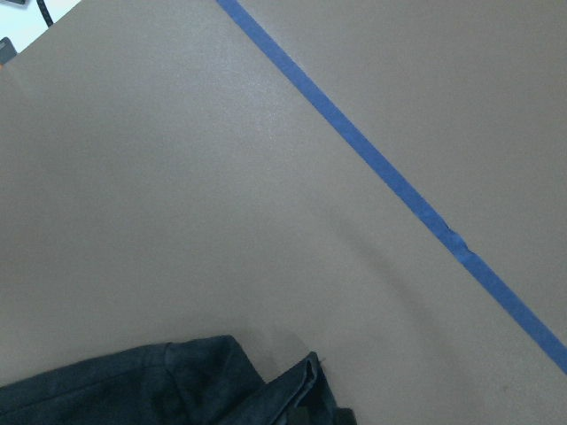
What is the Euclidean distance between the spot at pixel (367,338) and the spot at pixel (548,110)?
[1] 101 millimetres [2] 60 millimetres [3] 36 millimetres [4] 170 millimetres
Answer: 4
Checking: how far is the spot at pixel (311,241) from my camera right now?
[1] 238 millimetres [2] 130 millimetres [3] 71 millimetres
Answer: 1
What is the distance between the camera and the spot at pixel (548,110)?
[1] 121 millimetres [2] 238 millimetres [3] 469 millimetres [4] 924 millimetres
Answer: 2
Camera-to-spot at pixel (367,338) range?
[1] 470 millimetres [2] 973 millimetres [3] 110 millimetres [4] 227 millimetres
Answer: 4
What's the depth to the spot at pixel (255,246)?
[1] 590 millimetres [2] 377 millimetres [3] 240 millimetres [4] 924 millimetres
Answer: 3
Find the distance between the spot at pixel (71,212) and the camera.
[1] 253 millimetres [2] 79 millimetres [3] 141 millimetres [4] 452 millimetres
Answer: 1
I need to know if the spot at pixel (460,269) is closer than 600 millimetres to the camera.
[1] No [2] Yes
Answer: 2
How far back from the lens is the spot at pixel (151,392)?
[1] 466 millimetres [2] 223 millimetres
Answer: 2
